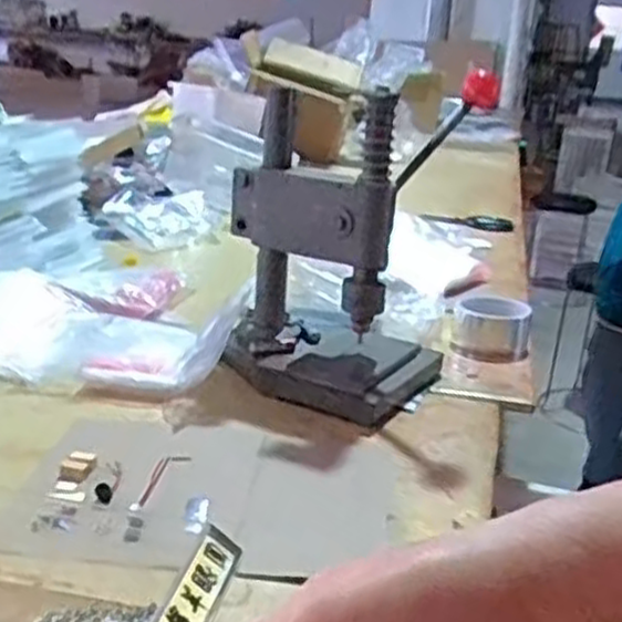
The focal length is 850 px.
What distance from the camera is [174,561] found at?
0.57 meters

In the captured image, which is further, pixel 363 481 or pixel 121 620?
pixel 363 481

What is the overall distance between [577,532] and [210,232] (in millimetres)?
1273

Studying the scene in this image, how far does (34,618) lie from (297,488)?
234 mm

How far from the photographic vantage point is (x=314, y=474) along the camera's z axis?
70.8 cm

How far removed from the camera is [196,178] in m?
1.74

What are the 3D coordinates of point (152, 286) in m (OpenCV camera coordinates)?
(-0.197, -0.031, 1.059)

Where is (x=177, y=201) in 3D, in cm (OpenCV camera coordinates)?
(-23.6, -19.3, 151.3)

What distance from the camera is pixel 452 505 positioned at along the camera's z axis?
0.68m

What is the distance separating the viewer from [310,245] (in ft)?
2.81

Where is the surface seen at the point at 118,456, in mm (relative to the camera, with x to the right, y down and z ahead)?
(-159, 121, 704)

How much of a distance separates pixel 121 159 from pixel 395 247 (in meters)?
0.69

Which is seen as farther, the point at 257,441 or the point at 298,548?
the point at 257,441

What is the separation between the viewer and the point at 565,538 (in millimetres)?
251

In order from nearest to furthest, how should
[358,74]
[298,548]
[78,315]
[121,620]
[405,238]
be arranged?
1. [121,620]
2. [298,548]
3. [78,315]
4. [405,238]
5. [358,74]

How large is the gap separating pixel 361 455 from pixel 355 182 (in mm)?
266

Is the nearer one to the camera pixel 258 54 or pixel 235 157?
pixel 235 157

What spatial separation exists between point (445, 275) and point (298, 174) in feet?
1.71

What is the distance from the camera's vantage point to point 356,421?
2.603 ft

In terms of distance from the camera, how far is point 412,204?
2.27 meters

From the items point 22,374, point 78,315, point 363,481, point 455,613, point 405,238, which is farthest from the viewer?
point 405,238

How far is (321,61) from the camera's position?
2.44m

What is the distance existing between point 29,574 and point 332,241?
43.6cm
